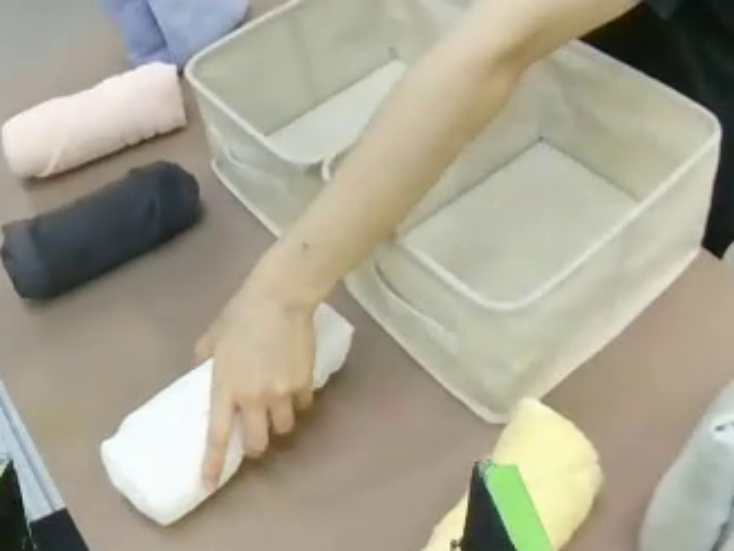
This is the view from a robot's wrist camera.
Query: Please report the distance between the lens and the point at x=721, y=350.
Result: around 66.6 centimeters
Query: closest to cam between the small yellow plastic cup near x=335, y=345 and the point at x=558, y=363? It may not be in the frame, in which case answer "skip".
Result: skip
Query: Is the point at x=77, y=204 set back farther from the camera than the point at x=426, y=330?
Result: yes
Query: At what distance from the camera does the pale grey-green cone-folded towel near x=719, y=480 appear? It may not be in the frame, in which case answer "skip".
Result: around 42.8 centimeters
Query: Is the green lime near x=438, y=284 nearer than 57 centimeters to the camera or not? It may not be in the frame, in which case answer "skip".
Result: skip
